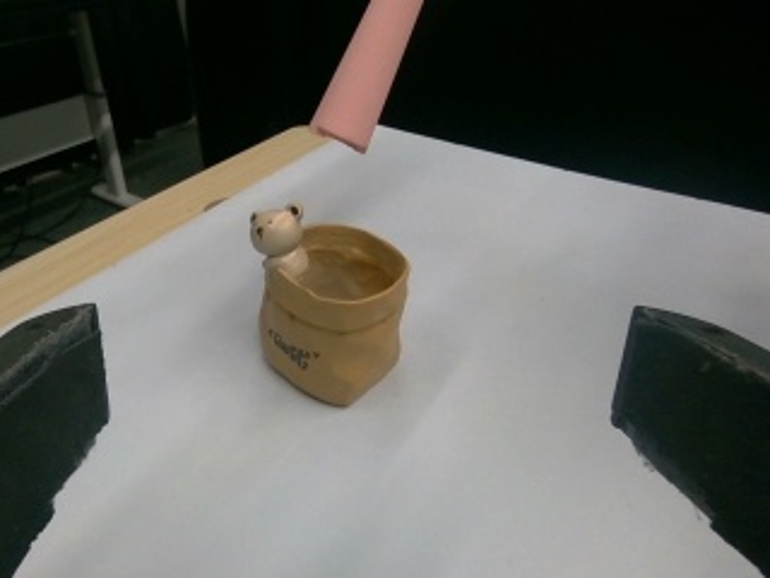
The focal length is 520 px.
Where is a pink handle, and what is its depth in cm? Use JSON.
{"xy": [345, 116], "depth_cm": 24.0}
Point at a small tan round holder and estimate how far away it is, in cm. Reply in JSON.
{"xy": [333, 307], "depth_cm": 25.4}
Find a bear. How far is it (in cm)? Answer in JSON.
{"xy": [275, 225], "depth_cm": 26.6}
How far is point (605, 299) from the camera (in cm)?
38.5
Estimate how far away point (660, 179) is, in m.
0.735
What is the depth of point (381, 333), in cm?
27.7
